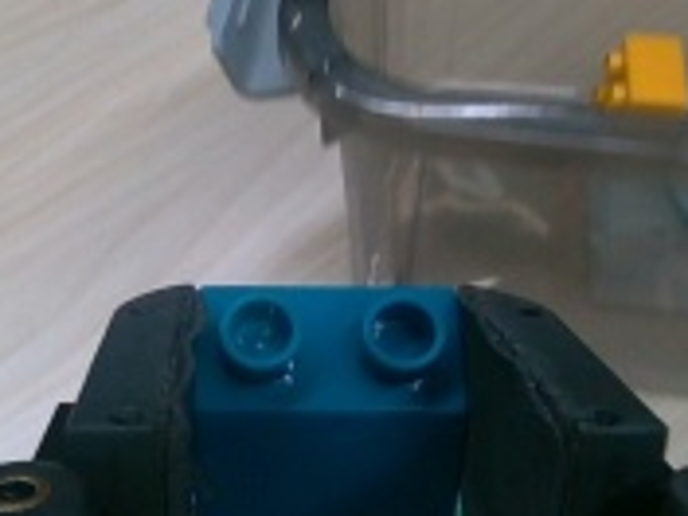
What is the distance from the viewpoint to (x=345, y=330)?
0.110 metres

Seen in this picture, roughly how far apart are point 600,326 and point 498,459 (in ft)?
0.520

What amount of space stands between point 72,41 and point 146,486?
33.1 centimetres

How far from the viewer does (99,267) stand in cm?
29.8

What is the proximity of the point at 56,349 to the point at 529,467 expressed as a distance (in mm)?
228

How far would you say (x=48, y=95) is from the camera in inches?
13.68

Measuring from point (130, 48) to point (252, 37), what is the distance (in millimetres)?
175

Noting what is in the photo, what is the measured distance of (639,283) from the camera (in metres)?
0.219

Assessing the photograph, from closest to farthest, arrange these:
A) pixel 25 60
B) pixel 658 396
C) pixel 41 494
pixel 41 494
pixel 658 396
pixel 25 60

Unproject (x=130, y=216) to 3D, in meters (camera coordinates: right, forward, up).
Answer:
(-0.080, 0.312, 0.015)

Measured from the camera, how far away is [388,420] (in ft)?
0.326

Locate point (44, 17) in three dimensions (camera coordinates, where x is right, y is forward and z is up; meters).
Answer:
(-0.135, 0.376, 0.108)

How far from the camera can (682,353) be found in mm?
249

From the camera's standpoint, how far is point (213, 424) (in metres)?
0.098

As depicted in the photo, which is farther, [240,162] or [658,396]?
[240,162]

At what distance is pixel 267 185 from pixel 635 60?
13.5 cm

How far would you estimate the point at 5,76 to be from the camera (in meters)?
0.354

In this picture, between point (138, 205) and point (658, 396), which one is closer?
point (658, 396)

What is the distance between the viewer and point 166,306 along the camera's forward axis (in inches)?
4.13

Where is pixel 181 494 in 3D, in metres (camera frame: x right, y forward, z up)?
(-0.016, 0.080, -0.023)

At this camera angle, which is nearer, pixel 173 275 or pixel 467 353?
pixel 467 353

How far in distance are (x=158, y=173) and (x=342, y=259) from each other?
0.081 m

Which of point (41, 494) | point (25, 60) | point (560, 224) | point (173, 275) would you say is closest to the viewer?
point (41, 494)
